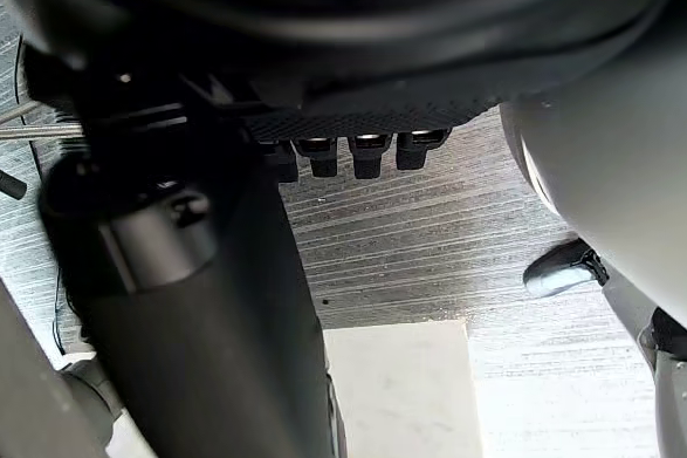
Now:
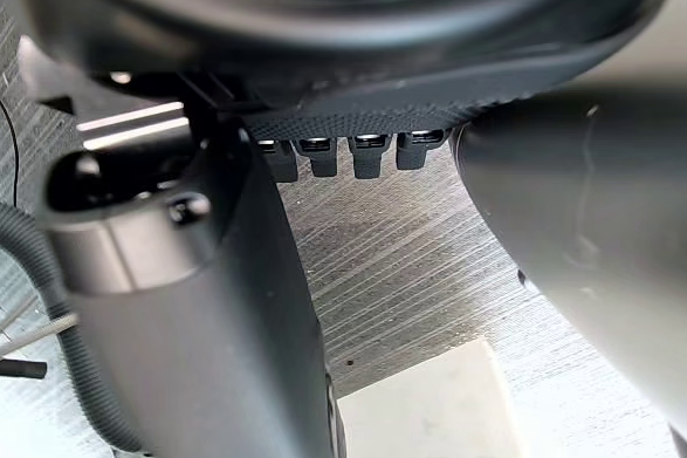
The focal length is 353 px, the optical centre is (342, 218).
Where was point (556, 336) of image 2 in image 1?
[533, 342]
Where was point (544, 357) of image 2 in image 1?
[512, 357]
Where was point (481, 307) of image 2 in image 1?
[475, 292]
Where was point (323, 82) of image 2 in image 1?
on the gripper
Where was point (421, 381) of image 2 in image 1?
[390, 341]
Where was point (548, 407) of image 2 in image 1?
[495, 402]
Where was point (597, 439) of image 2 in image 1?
[525, 445]
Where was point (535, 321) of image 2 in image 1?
[519, 321]
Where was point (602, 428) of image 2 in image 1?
[534, 436]
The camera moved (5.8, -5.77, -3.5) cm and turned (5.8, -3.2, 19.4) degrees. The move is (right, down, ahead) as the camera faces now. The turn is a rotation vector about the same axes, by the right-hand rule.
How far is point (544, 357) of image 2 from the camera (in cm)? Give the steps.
In image 1: (512, 357)
Lens distortion: small
Corrected for the turn = (512, 357) rotated by (-5.8, 3.2, -19.4) degrees = (590, 331)
Parallax in x = 590 - 544 = 46 px
Pixels from centre = 590 - 342 = 248 px
Depth = (focal length × move right - pixels from centre × move ahead) / parallax = (353 × 5.8 - 248 × (-3.5)) / 46 = (2047.4 - (-868)) / 46 = 2915.4 / 46 = 63.4 cm
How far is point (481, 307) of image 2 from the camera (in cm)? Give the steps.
In image 1: (475, 292)
Lens distortion: small
Corrected for the turn = (475, 292) rotated by (-5.8, 3.2, -19.4) degrees = (525, 277)
Parallax in x = 525 - 481 = 44 px
Pixels from centre = 525 - 342 = 183 px
Depth = (focal length × move right - pixels from centre × move ahead) / parallax = (353 × 5.8 - 183 × (-3.5)) / 44 = (2047.4 - (-640.5)) / 44 = 2687.9 / 44 = 61.1 cm
